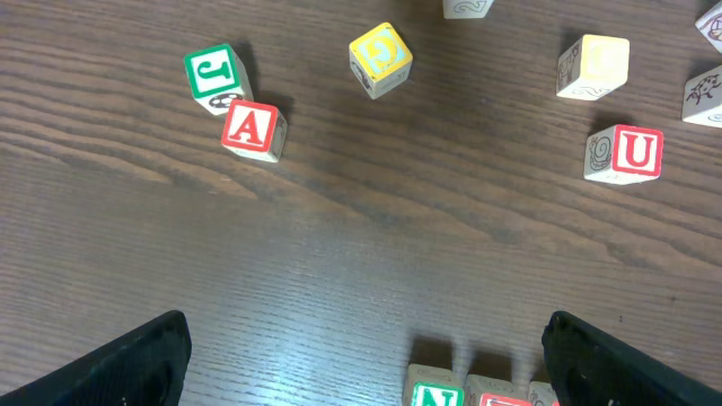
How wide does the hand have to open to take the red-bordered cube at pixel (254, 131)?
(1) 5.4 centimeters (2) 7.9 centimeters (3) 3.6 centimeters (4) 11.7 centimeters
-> 3
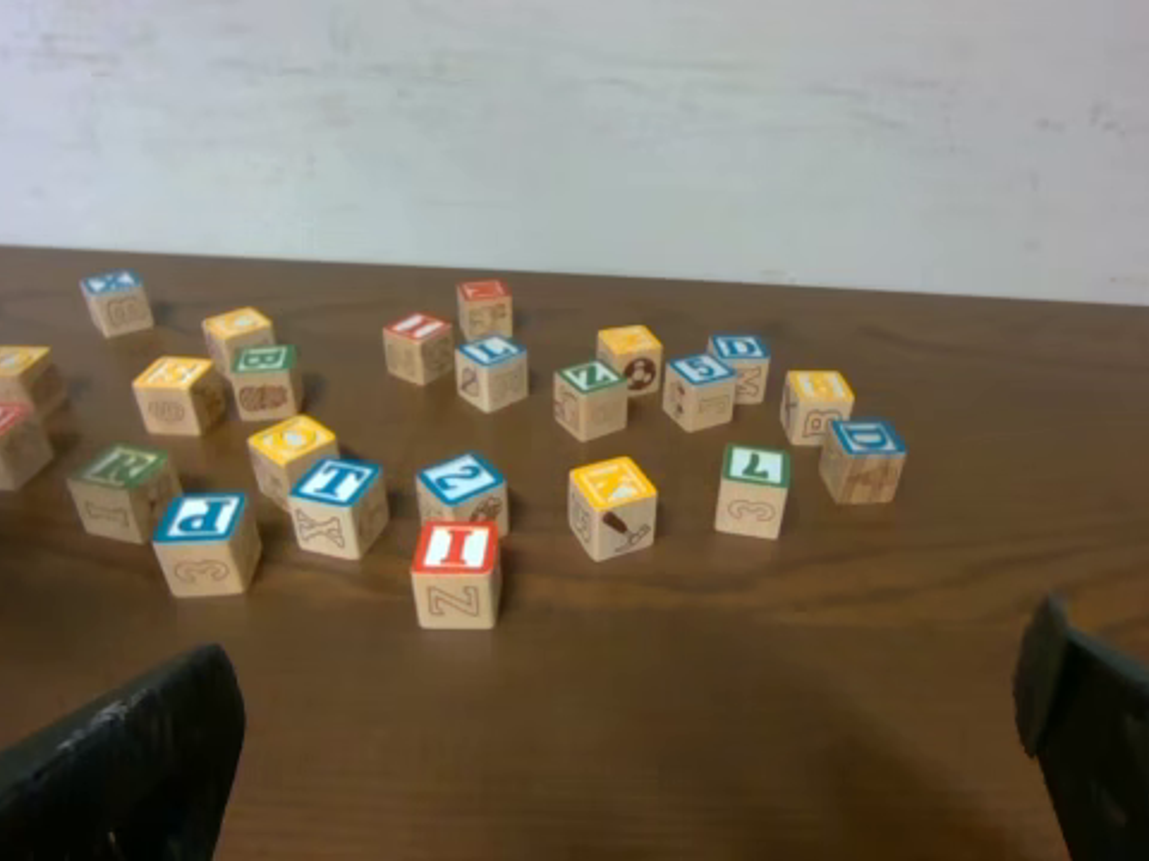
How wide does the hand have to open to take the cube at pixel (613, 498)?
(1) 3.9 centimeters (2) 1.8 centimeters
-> 1
